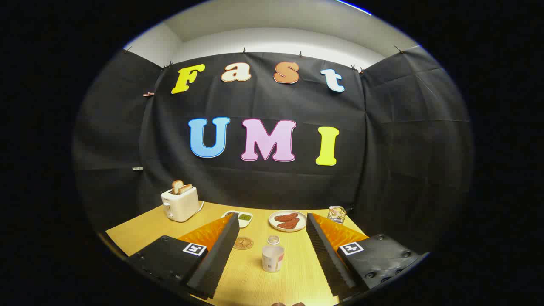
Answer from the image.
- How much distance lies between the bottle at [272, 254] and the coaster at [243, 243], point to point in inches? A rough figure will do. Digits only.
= 8
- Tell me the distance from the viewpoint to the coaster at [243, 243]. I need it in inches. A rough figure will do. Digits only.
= 16
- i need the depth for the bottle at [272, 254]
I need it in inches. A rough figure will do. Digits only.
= 11
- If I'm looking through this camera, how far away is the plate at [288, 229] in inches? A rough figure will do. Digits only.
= 21
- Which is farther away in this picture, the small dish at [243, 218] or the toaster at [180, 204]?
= small dish
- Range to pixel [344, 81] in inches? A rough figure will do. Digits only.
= 36
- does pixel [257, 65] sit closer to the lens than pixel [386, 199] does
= no
